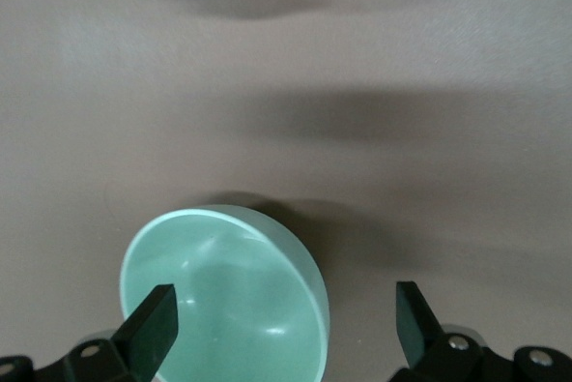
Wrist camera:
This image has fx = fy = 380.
Moving straight along its axis, the tool tip reaches the level of the green bowl seen at (254, 320) after 8.9 cm.
The sideways correction needed to align the end effector with the green bowl seen at (254, 320) is 2.8 cm left.
In tool coordinates, the vertical delta from the gripper's pointing axis to the green bowl seen at (254, 320) is 6.7 cm down.
